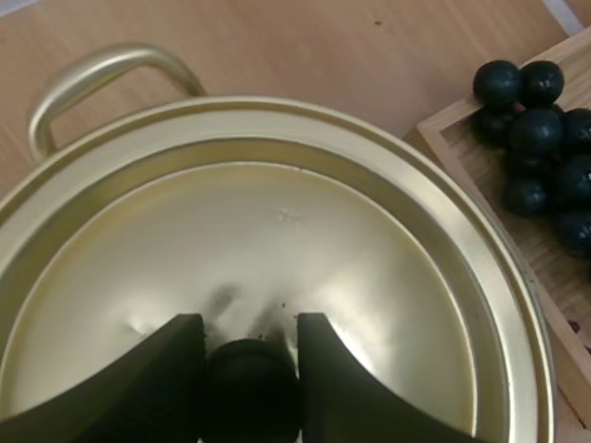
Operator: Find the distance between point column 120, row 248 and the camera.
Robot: 14.5 cm
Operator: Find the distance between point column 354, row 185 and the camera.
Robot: 15.6 cm
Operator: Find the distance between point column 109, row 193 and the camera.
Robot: 14.4 cm
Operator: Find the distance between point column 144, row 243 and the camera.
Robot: 14.6 cm
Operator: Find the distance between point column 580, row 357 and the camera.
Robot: 20.4 cm
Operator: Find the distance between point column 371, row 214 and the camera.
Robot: 15.6 cm
